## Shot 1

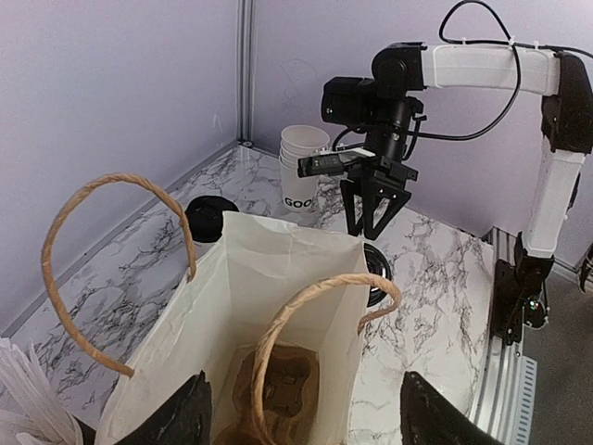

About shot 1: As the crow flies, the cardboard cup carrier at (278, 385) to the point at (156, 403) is 220 millimeters.
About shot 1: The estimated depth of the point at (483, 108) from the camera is 545 millimeters.
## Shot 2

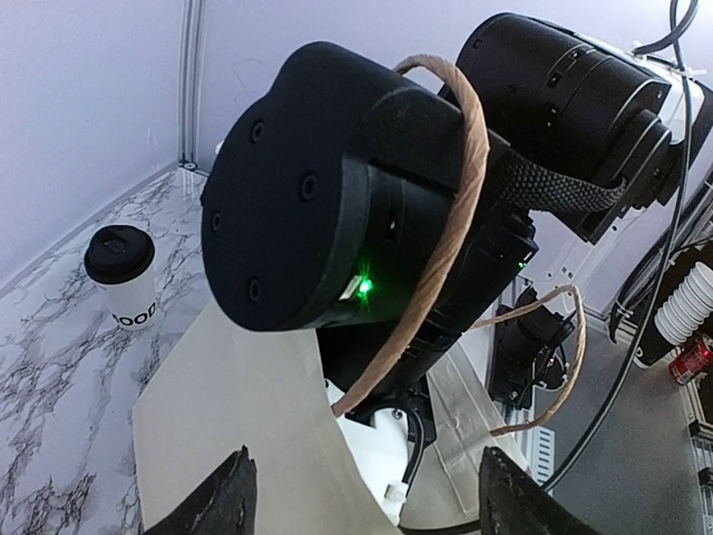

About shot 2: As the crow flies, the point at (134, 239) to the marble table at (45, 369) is 213 millimeters.
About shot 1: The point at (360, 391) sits 394 millimeters from the camera.
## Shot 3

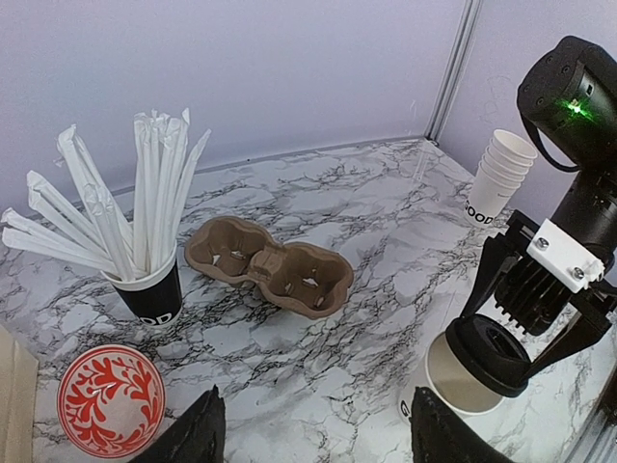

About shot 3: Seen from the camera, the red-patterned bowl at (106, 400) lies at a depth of 263 millimeters.
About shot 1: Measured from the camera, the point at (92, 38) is 362 millimeters away.
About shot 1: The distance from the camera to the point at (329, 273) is 263 millimeters.
